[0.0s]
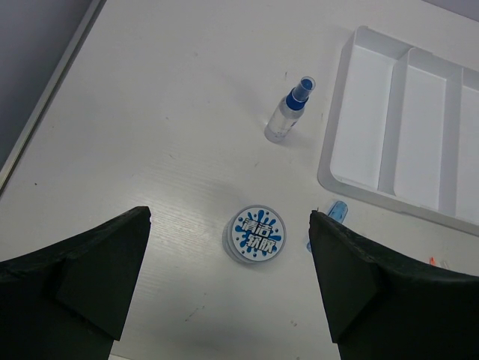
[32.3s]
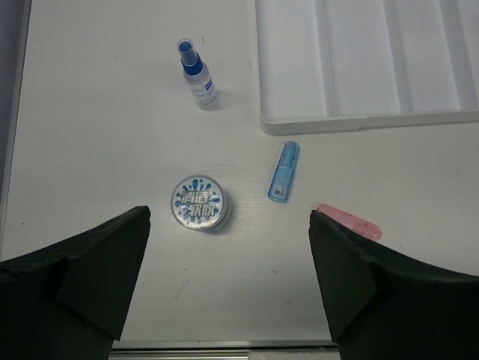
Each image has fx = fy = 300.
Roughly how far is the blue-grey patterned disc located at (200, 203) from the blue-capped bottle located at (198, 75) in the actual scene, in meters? 0.15 m.
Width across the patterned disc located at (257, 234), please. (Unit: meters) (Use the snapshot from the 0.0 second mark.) 0.06 m.
